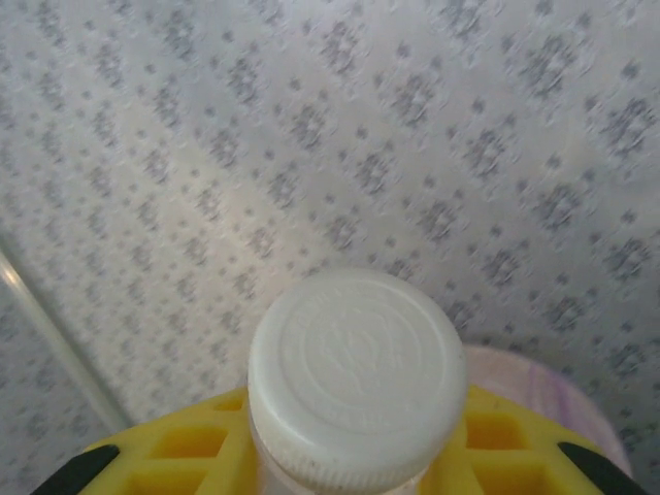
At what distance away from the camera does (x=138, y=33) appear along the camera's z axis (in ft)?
1.492

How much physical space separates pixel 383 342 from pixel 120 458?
43mm

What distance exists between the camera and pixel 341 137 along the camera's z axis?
1.416ft

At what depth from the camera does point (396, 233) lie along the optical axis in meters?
0.463

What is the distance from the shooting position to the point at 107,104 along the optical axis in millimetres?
516

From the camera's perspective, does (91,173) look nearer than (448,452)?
No

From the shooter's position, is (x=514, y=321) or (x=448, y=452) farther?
(x=514, y=321)

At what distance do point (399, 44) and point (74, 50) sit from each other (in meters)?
0.406

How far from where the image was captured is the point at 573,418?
1.156 feet

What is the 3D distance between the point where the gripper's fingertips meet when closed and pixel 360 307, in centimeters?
4.0

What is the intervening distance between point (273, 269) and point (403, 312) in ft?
1.643

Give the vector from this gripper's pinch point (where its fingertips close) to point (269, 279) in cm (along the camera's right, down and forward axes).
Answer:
(-8.8, 0.9, 47.3)

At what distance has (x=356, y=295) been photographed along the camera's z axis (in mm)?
65

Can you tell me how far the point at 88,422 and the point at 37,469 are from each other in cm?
11.3

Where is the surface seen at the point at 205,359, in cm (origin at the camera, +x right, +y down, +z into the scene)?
(-22.3, 19.8, 71.2)

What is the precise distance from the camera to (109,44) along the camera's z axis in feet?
1.558

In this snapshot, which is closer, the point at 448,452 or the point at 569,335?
the point at 448,452

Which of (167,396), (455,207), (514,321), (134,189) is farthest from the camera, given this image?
(167,396)

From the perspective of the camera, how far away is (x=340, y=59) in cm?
39.4

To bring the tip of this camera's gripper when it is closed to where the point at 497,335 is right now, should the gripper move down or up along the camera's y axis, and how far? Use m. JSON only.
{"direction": "down", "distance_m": 0.070}

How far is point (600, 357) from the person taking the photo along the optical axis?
1.481 ft

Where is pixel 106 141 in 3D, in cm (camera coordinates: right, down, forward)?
(-30.8, -14.5, 54.7)

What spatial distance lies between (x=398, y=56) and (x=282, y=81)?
12.5 cm

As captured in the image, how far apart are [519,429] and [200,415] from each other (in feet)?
0.181

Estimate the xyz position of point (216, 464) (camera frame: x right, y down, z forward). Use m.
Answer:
(-0.017, 0.032, 0.059)

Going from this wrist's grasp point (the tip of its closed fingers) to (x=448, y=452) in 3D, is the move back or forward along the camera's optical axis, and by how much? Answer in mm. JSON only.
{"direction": "back", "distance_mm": 33}

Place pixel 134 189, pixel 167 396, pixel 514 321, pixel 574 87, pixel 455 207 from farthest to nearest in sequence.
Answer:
pixel 167 396, pixel 134 189, pixel 514 321, pixel 455 207, pixel 574 87
